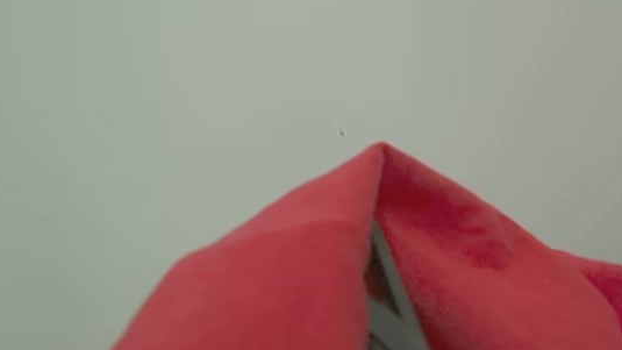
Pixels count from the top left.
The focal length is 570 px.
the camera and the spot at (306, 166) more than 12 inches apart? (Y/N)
Y
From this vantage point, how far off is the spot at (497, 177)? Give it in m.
0.672 meters
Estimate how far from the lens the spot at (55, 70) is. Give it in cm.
69.0 centimeters
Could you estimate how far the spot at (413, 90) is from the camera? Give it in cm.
66.6 centimeters
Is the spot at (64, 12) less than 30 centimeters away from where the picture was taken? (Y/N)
N
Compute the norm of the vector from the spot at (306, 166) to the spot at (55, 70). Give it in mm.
318 millimeters
